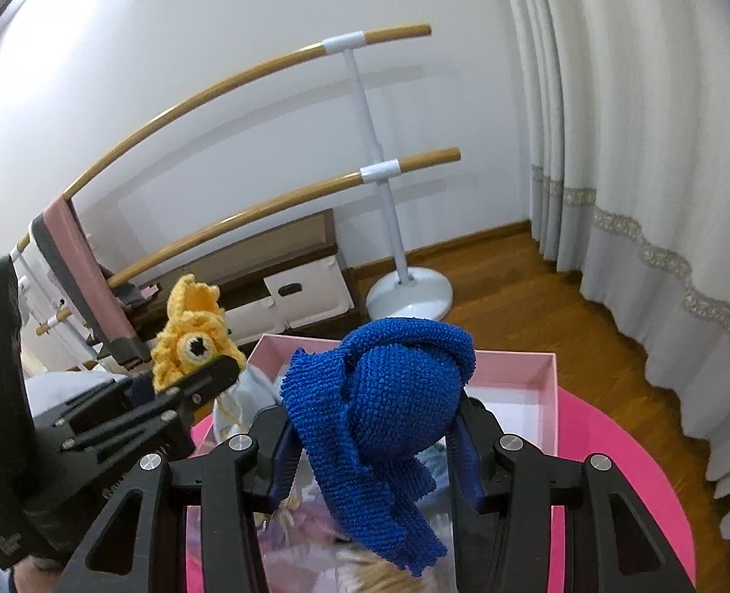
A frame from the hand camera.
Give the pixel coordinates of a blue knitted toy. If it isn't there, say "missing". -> [382, 413]
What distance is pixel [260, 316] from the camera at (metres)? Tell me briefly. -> Depth: 1.300 metres.
